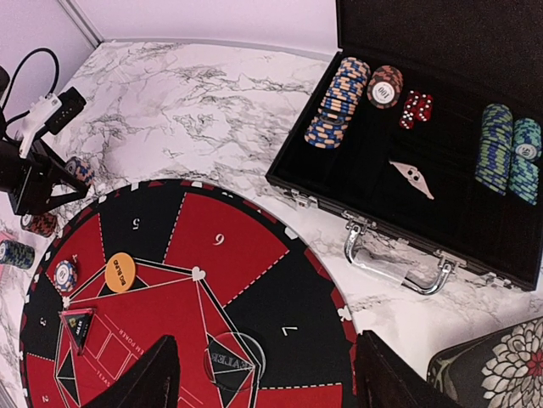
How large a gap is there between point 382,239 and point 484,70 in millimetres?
233

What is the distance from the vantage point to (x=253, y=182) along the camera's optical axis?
12.95 inches

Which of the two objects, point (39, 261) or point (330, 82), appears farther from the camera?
point (39, 261)

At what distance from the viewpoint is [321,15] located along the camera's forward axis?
13.17 inches

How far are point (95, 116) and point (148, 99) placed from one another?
122 millimetres

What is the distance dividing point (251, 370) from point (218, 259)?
4.63 inches

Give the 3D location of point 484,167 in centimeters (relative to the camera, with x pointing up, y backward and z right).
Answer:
(3.5, -23.8, 22.4)

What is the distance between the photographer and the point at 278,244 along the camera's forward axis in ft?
0.958

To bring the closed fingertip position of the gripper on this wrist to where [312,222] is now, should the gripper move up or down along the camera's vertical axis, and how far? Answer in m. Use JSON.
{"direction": "up", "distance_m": 0.031}

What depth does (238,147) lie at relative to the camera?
35.3 cm

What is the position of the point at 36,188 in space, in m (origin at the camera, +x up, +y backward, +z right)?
(0.014, -0.246, -0.243)

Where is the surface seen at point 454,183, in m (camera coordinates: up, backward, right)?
(0.020, -0.268, 0.203)

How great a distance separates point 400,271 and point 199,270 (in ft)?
0.661

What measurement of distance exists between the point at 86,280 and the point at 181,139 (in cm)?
22.9

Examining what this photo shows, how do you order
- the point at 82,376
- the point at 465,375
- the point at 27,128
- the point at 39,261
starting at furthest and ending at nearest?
the point at 39,261 > the point at 82,376 > the point at 27,128 > the point at 465,375

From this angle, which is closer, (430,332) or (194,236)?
(430,332)

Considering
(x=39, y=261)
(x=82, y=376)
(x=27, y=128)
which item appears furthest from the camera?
(x=39, y=261)

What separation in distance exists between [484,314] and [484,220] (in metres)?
0.094

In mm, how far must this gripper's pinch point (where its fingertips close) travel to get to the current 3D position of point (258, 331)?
183

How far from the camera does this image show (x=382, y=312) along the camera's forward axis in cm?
24.6

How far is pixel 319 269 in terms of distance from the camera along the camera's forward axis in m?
0.273

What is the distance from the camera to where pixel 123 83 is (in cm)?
47.4

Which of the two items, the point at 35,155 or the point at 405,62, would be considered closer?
the point at 35,155

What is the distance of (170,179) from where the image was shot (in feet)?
1.162

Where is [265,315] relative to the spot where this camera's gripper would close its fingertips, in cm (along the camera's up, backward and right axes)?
(-5.7, -17.3, 0.0)

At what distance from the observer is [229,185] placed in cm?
33.4

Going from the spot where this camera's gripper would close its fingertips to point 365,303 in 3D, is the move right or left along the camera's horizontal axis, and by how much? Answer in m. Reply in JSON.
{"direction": "right", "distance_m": 0.094}
